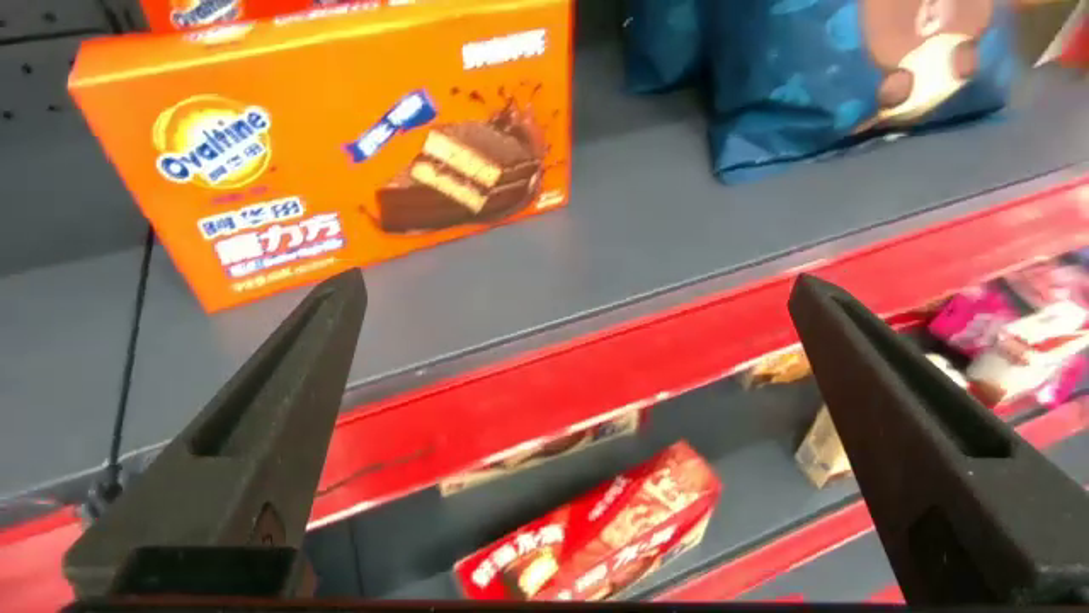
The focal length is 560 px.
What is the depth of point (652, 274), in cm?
25.1
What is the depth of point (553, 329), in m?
0.228
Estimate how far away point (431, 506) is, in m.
0.611
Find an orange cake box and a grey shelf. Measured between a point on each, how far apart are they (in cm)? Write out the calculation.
Orange cake box: pixel (341, 138), depth ≈ 21.9 cm
Grey shelf: pixel (647, 239), depth ≈ 27.1 cm
Offset across the image ≈ 13.4 cm
Depth offset = 27.1 - 21.9 = 5.2 cm
Total distance = sqrt(offset across the image^2 + depth offset^2) = sqrt(13.4^2 + 5.2^2) = 14.4 cm
